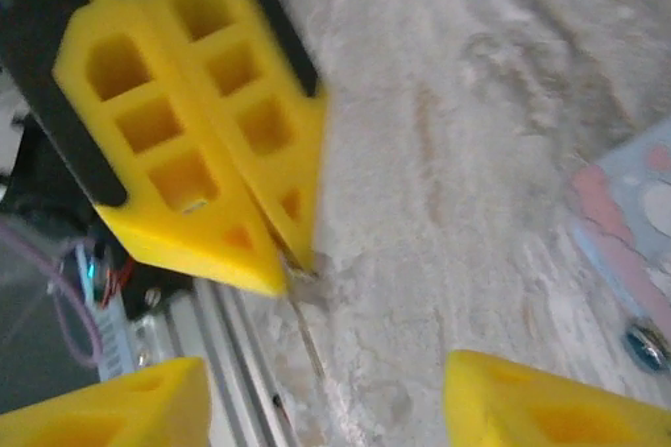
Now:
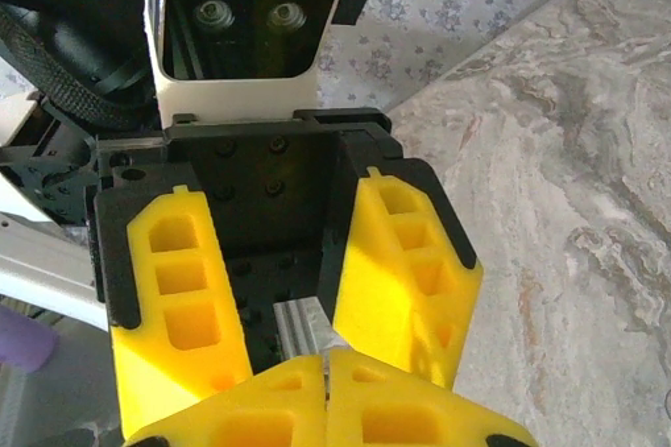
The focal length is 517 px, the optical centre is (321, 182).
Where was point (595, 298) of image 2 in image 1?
[492, 105]
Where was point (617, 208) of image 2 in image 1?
[518, 9]
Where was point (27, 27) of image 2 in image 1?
moved
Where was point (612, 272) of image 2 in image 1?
[510, 76]
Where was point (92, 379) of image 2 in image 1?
out of view
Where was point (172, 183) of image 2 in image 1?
moved
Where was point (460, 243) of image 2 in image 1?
moved
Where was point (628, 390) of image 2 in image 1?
[522, 193]
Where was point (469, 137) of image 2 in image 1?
out of view
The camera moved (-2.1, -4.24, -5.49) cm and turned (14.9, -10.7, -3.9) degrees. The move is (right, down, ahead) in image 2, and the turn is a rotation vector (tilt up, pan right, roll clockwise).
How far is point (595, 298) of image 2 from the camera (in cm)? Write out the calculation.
Same point in image 1: (492, 105)
Lens distortion: small
With the camera's turn undone = (492, 105) rotated by (-14.9, 10.7, 3.9) degrees = (608, 256)
Shift in y = 256 - 298 = -42 px
Pixels from centre = 256 - 182 = 74 px
Depth = (focal length · move down - pixels from centre · move ahead) / shift = (517 · (-4.24) - 74 · (-5.49)) / (-42) = (-2192.08 - (-406.26)) / (-42) = -1785.82 / (-42) = 42.5 cm
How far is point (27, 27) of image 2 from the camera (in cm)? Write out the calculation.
Same point in image 1: it moved, so can't triangulate
Estimated depth ≈ 17.2 cm
